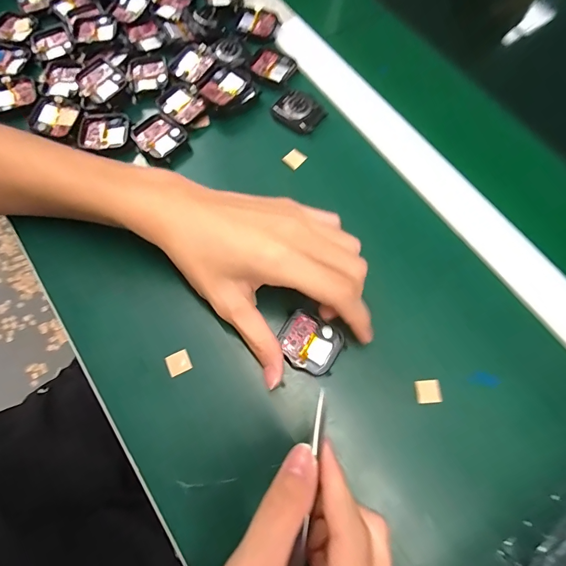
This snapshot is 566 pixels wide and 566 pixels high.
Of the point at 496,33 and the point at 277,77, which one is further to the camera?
the point at 496,33

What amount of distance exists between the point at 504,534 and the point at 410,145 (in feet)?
1.015

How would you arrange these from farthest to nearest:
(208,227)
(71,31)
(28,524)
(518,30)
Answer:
(518,30) > (71,31) > (28,524) > (208,227)

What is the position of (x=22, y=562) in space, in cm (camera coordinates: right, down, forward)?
(-22.0, 23.6, 30.9)

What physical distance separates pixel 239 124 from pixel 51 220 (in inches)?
7.20

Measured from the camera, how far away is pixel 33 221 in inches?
11.58

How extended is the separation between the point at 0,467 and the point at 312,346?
314 mm

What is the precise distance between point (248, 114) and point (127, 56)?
12.9 centimetres

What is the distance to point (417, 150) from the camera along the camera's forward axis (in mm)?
339

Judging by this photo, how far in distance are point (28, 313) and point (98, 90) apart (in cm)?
92.8

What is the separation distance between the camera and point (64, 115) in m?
0.328

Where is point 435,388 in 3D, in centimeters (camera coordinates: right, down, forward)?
(10.8, 7.5, 26.0)

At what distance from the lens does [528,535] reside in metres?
0.227

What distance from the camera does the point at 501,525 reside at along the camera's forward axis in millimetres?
235

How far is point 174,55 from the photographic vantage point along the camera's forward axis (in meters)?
0.352

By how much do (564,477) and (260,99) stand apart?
0.376m

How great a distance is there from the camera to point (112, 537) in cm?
33.8

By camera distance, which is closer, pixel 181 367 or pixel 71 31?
pixel 181 367

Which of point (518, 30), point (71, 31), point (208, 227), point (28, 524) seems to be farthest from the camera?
point (518, 30)

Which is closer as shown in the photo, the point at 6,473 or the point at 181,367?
the point at 181,367

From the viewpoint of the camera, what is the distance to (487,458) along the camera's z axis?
0.819 feet

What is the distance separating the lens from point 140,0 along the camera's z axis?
0.380m

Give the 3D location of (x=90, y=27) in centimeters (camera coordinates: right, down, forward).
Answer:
(-18.5, -24.6, 35.3)
